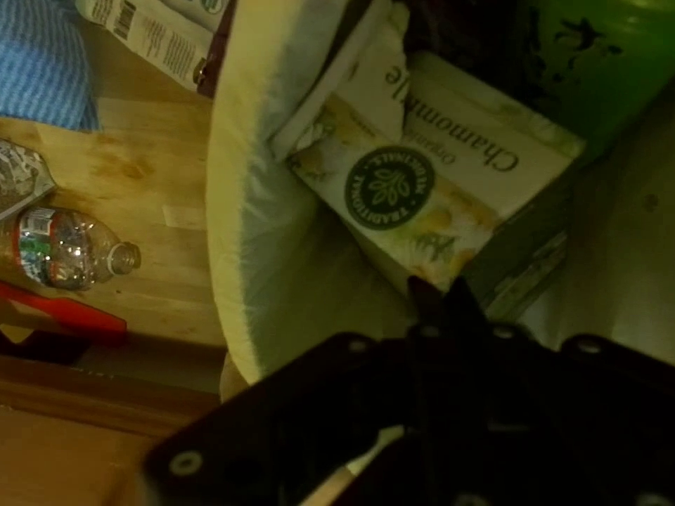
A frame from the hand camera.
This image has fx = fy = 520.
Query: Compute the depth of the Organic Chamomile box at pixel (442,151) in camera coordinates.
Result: 0.16 metres.
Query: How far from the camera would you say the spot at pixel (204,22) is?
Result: 0.29 metres.
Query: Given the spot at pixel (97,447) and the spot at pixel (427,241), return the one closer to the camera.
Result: The spot at pixel (427,241).
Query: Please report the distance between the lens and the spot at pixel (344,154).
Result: 0.17 metres.
